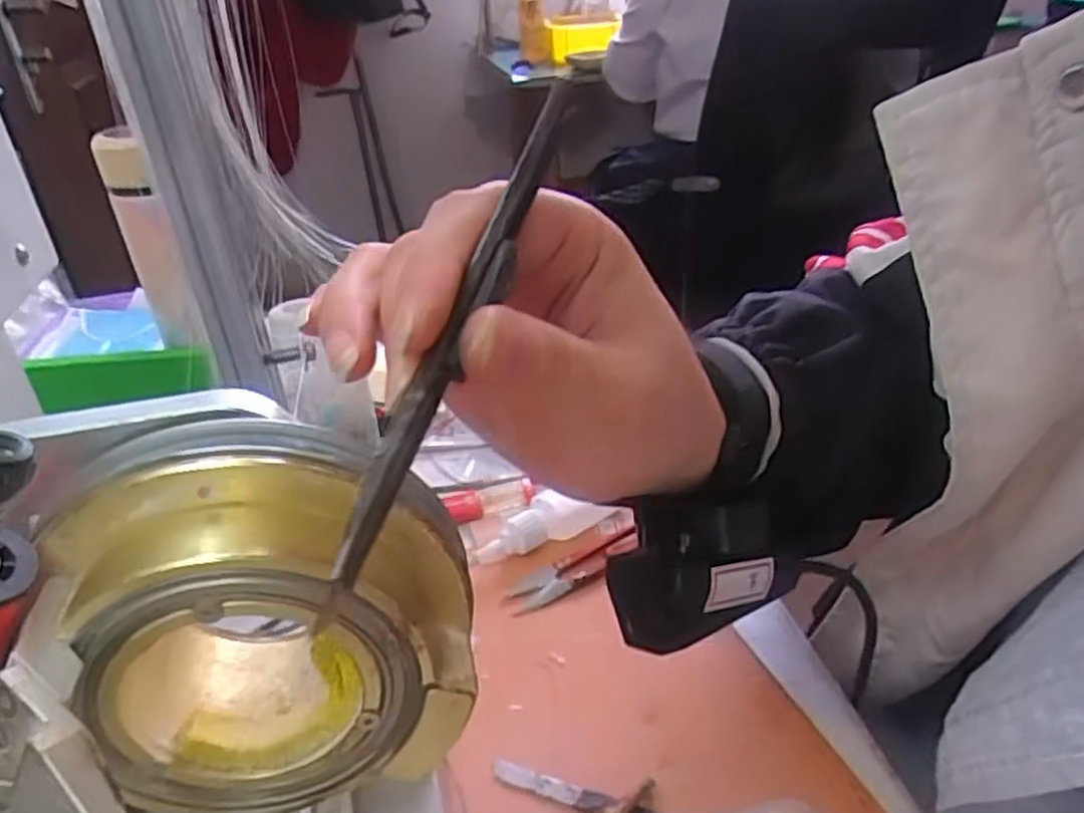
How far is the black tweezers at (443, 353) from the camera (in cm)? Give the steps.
Opposite edges: (592, 68), (310, 631)
Real size across the view: about 13.5 cm
Size in the image = sqrt((592 - 310)^2 + (631 - 68)^2) = 630 px
Focal length: about 780 px
Depth = focal length * real size / size in the image = 780 * 13.5 / 630 = 16.7 cm
